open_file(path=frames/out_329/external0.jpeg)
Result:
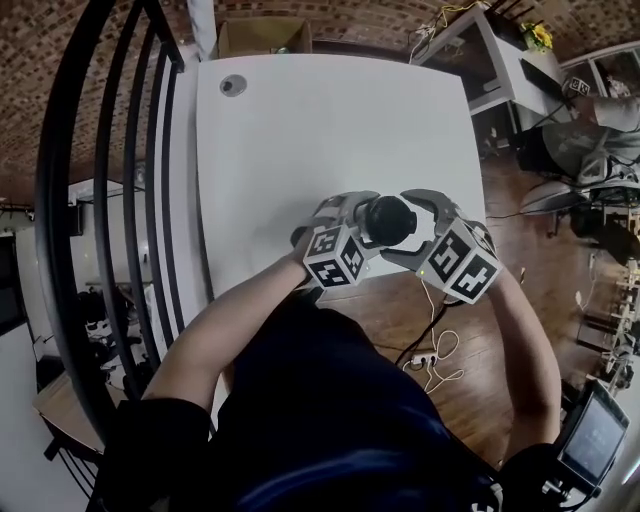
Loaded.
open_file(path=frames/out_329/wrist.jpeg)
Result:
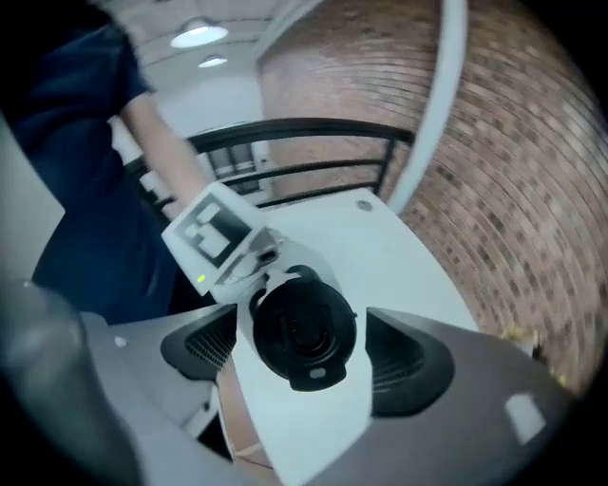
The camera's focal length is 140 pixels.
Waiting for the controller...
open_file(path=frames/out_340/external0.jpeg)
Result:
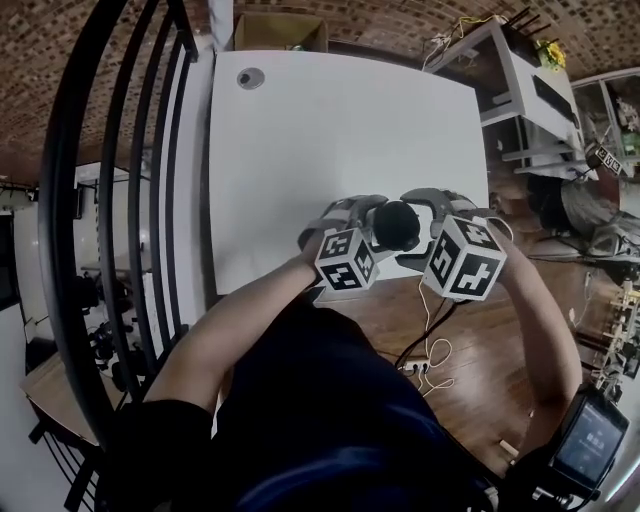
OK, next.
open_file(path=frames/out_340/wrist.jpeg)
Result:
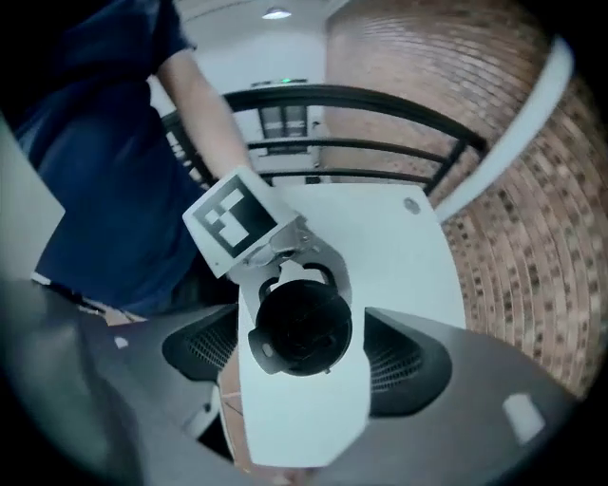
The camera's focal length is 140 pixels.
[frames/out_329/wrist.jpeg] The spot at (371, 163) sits 803 mm from the camera.
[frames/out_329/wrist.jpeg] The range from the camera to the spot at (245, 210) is 132 mm.
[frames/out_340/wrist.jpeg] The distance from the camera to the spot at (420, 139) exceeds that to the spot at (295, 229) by 730 mm.
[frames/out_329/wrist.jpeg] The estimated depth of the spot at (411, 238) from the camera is 404 mm.
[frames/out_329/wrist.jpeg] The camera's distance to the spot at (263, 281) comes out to 151 mm.
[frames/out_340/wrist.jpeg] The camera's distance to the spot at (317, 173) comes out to 686 mm.
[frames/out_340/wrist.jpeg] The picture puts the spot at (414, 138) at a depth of 911 mm.
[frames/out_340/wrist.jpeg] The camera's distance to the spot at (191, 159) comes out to 550 mm.
